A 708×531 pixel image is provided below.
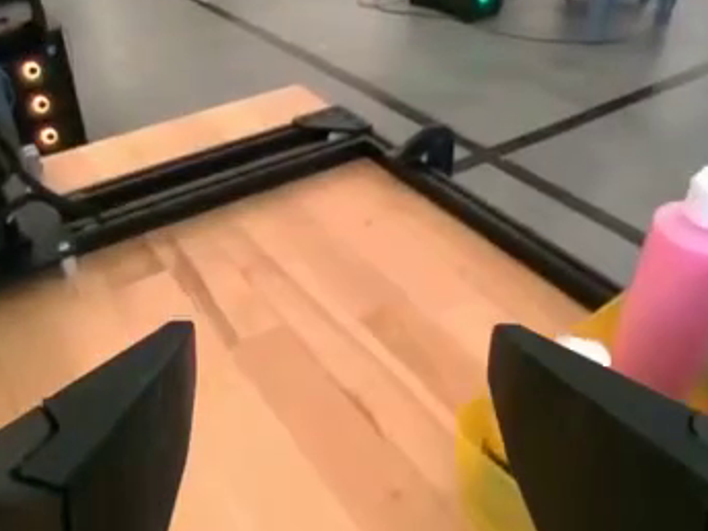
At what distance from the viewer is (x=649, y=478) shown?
0.072m

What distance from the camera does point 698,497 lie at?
0.065 metres

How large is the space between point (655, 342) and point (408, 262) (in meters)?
0.210

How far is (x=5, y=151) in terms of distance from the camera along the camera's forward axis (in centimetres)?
47.3

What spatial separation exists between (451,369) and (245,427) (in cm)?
14.2

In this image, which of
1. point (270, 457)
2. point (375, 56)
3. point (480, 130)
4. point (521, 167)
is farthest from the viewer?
point (375, 56)

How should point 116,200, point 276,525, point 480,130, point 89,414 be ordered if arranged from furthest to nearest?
point 480,130 → point 116,200 → point 276,525 → point 89,414

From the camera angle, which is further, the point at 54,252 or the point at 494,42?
the point at 494,42

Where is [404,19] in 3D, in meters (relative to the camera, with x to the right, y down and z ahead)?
(0.254, -1.272, 3.446)

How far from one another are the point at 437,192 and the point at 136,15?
3.433 m

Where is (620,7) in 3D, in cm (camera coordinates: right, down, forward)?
(138.1, -135.1, 357.6)

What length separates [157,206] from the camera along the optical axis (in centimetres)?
57.8

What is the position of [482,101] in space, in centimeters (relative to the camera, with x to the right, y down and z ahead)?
(50.5, -65.4, 270.3)

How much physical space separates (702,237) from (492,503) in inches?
6.53

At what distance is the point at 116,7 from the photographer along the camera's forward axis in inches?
143.66

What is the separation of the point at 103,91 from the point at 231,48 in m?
0.685

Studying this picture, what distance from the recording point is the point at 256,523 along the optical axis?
1.203 ft

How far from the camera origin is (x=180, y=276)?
0.527 metres

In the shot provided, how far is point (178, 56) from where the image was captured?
307.8 cm

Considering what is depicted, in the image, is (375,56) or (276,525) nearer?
(276,525)

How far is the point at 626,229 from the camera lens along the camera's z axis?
203.0 cm

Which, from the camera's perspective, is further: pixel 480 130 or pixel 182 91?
pixel 182 91

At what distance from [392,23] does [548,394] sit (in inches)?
140.31
